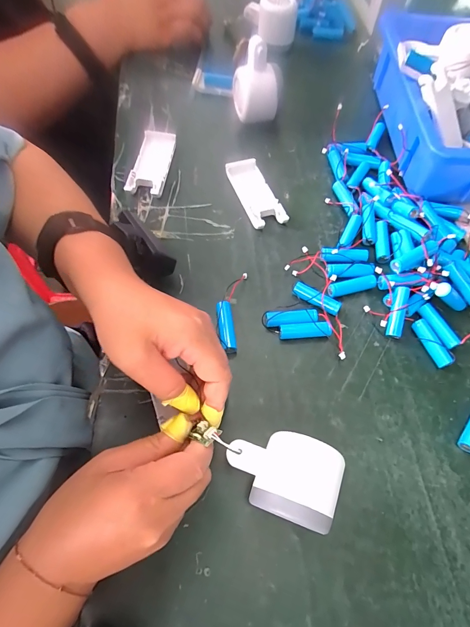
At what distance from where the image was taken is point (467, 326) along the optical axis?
32.3cm

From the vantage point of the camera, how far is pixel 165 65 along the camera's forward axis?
538 millimetres

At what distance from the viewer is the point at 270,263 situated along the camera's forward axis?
357 millimetres

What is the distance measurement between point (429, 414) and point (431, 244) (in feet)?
0.547

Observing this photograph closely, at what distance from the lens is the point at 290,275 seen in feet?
1.150

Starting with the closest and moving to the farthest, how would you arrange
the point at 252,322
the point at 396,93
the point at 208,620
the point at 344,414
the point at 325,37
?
1. the point at 208,620
2. the point at 344,414
3. the point at 252,322
4. the point at 396,93
5. the point at 325,37

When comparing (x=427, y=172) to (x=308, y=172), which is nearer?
(x=427, y=172)

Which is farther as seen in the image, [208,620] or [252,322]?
[252,322]

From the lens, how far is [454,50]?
0.393 meters

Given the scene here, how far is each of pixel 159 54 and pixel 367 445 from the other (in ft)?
2.037

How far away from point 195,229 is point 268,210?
86mm

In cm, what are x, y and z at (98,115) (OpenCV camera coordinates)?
(-21.0, -30.3, 55.6)

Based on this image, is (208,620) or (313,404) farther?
(313,404)

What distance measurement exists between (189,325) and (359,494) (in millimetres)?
192

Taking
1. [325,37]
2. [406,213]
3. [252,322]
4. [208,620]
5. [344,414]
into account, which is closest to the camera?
[208,620]

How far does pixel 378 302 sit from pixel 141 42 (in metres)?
0.541

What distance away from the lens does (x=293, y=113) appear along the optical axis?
505 mm

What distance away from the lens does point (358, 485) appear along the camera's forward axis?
246 millimetres

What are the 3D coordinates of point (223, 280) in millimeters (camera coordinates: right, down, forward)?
(-10, -32, 347)

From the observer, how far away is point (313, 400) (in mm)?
282

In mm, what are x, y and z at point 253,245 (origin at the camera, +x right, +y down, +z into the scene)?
(23, -74, 372)

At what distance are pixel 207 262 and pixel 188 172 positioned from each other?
13.9 cm

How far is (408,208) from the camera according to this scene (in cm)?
35.9
